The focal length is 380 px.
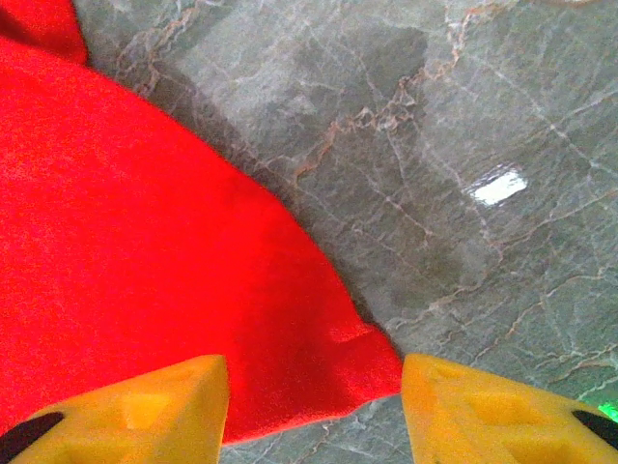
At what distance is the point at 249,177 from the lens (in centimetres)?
10.2

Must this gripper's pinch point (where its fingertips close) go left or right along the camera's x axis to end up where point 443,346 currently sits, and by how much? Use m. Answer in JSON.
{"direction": "right", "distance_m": 0.039}

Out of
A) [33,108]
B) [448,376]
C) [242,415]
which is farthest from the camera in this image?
[242,415]

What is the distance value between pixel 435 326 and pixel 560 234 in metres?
0.041

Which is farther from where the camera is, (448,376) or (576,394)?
(576,394)

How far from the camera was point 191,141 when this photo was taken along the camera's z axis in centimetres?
9.8

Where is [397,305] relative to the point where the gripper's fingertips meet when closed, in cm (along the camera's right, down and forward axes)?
(2.4, -1.3, 1.7)

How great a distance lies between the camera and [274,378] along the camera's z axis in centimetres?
11.8

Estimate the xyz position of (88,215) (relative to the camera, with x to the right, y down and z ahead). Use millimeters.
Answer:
(-66, -4, 110)

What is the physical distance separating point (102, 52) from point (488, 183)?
103mm

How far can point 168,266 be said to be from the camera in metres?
0.112

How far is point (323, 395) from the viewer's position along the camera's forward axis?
11.8 centimetres

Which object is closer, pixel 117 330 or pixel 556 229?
pixel 556 229

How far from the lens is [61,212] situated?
0.111m

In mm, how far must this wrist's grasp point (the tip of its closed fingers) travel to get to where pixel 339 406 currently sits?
33

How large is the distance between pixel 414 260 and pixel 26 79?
0.366 feet

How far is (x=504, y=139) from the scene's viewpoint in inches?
3.57

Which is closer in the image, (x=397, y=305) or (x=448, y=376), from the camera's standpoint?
(x=448, y=376)

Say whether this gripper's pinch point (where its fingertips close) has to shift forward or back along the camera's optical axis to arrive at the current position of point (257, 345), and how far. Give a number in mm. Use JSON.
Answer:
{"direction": "forward", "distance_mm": 23}

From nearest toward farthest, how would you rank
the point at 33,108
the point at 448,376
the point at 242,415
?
the point at 448,376, the point at 33,108, the point at 242,415

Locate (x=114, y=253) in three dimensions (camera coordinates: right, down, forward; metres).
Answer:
(-0.060, 0.008, 0.114)

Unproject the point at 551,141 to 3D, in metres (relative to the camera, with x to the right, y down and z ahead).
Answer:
(0.057, -0.021, 0.089)

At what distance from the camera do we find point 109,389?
72mm

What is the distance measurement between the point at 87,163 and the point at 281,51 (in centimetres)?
6.1

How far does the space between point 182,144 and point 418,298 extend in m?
0.078

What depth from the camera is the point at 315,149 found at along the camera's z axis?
0.097m

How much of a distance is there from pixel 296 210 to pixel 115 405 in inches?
2.38
